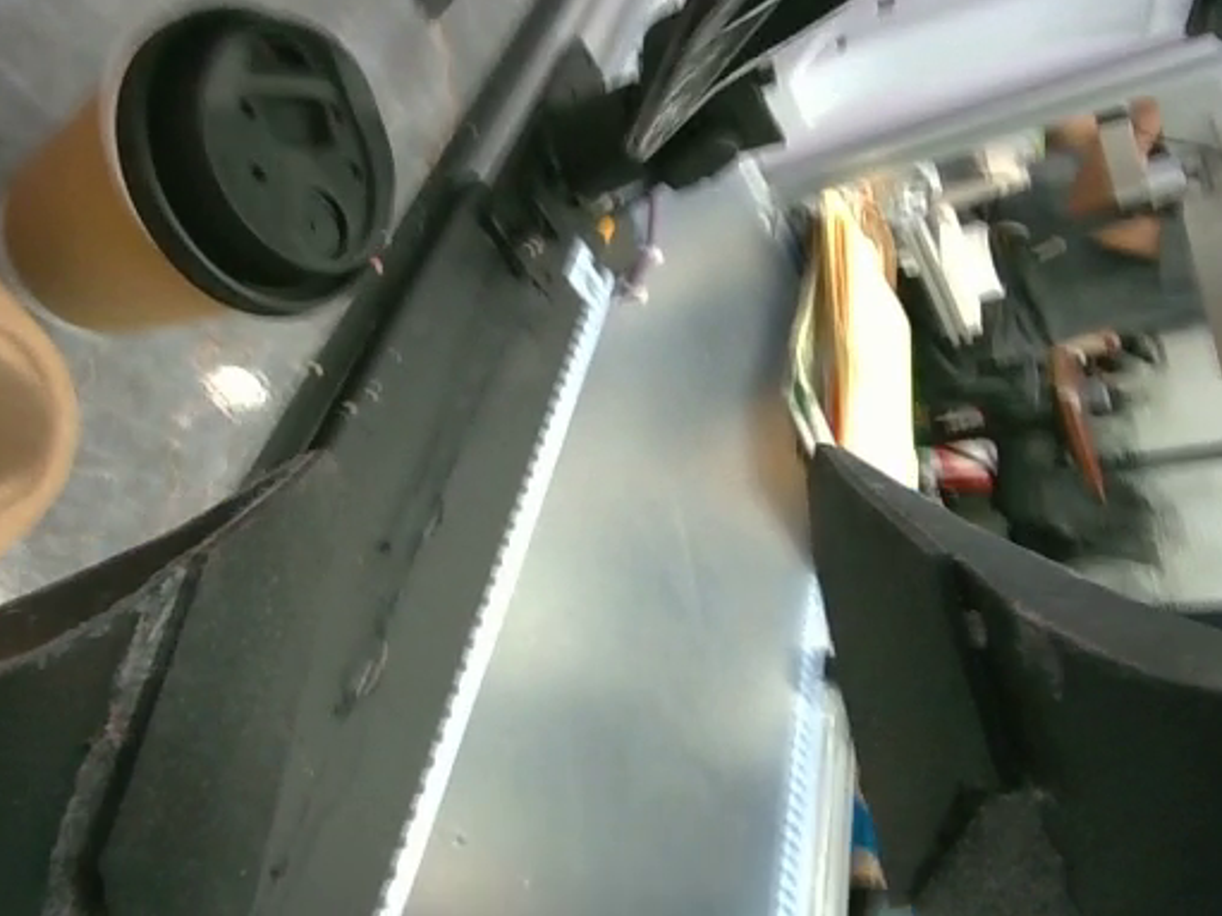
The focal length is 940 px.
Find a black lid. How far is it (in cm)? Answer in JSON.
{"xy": [249, 135], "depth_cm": 24.1}
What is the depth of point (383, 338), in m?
0.427
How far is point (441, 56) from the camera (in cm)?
51.0
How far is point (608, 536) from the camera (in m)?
0.544
